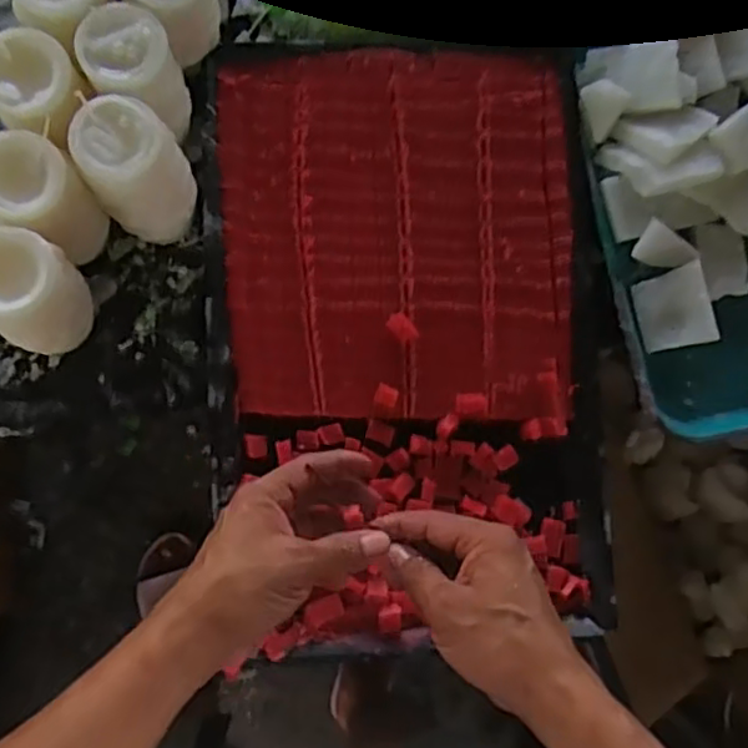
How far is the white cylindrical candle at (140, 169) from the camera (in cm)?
54.2
